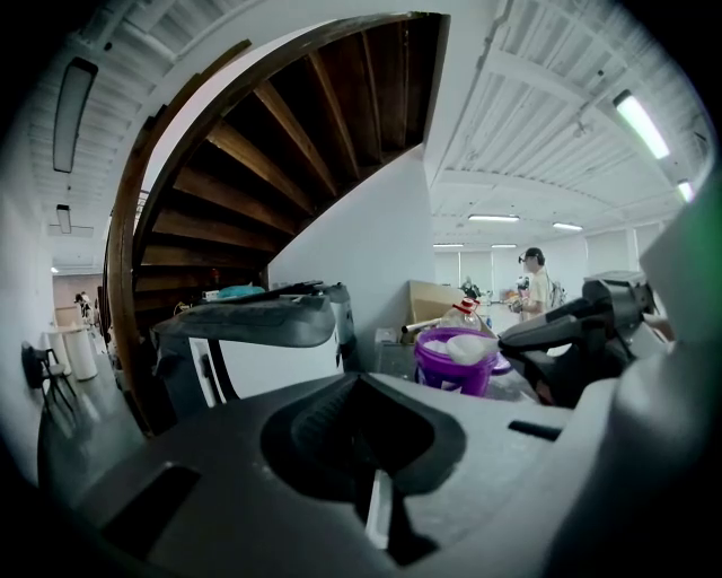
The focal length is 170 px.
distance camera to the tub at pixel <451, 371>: 24 cm.
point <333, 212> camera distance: 154 cm.
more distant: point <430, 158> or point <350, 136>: Point <430, 158>.
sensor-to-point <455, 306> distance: 85 cm.
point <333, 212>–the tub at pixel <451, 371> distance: 161 cm.
